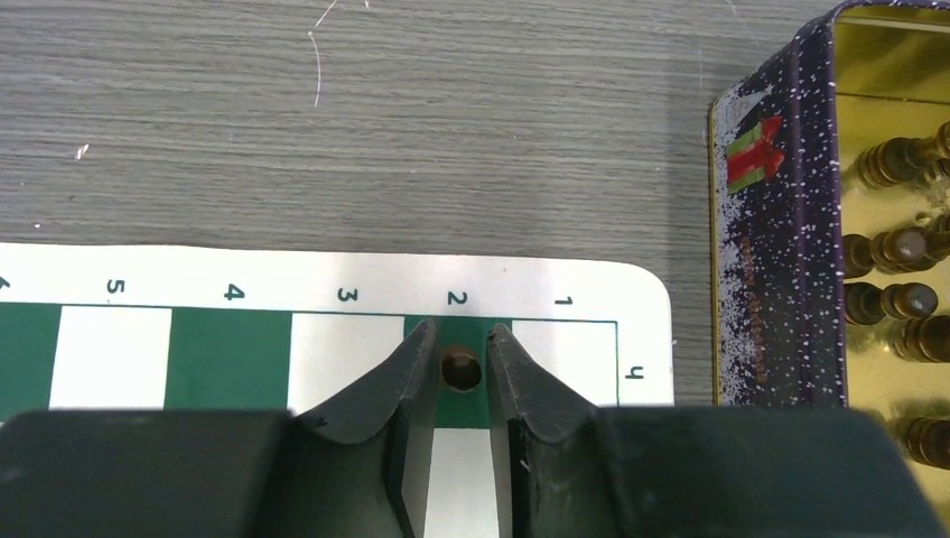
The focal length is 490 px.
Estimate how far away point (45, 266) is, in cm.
15.6
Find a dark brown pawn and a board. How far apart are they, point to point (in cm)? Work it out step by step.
Dark brown pawn: at (859, 262), depth ≈ 16.5 cm
Board: at (147, 327), depth ≈ 15.6 cm
Gap across the image ≈ 24.0 cm
Depth gap = 16.5 - 15.6 = 0.9 cm
Total distance = sqrt(gap across the image^2 + depth gap^2) = sqrt(24.0^2 + 0.9^2) = 24.0 cm
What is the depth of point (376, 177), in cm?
17.0
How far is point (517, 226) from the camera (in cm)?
17.3
